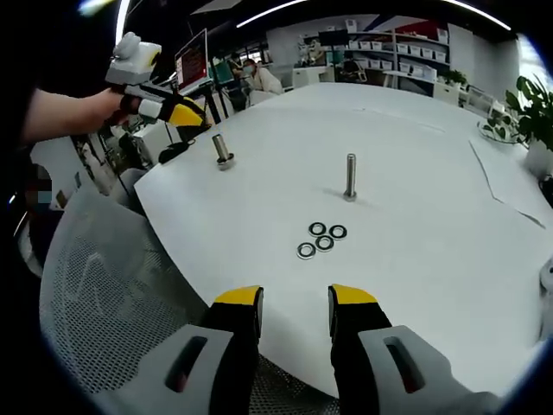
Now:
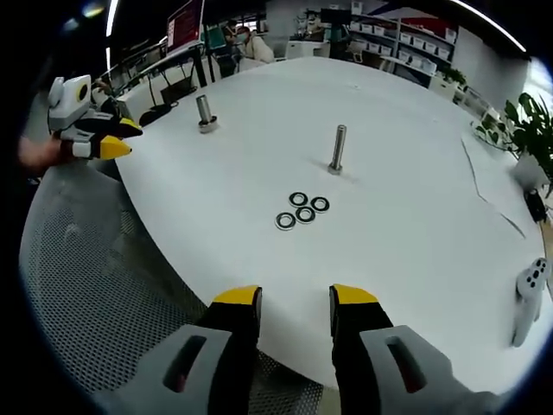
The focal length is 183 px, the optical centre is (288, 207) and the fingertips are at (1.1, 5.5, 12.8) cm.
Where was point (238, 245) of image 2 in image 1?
[262, 274]
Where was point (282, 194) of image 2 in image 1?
[301, 225]
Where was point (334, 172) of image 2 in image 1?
[349, 199]
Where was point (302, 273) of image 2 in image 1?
[323, 297]
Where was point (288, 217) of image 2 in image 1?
[309, 247]
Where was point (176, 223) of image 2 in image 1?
[201, 255]
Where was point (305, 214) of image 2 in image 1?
[324, 243]
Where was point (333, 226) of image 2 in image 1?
[352, 251]
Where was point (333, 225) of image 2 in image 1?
[352, 250]
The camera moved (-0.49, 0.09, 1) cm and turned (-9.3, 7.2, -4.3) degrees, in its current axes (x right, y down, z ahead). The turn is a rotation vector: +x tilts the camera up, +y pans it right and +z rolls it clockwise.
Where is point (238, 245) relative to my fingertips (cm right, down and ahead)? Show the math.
Same point in image 1: (262, 274)
Lens distortion: small
Corrected for the turn = (262, 274) rotated by (9.3, -7.2, 4.3) degrees = (236, 240)
Disparity in y = 240 - 245 = -5 px, too small to triangulate
Estimated depth ~ 16.4 cm
Right of the camera ~ -4.6 cm
Down from the camera ~ 3.6 cm
Offset = (right, down, depth) - fingertips = (-4.6, 3.6, 16.4) - (1.1, 5.5, 12.8) = (-5.7, -1.9, 3.6) cm
Would the fingertips close on that exact spot? no
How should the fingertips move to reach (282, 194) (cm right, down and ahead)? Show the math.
Same point in image 1: (301, 225)
Lens distortion: small
Corrected for the turn = (301, 225) rotated by (9.3, -7.2, 4.3) degrees = (278, 195)
Disparity in x = 278 - 282 = -4 px, too small to triangulate
Estimated depth ~ 19.8 cm
Right of the camera = (x - centre x) * depth / focal length = (282 - 288) * 19.8 / 183 = -0.6 cm
Down from the camera = (y - centre y) * depth / focal length = (194 - 207) * 19.8 / 183 = -1.4 cm
Offset = (right, down, depth) - fingertips = (-0.6, -1.4, 19.8) - (1.1, 5.5, 12.8) = (-1.7, -6.9, 7.0) cm
Would the fingertips close on that exact spot? no
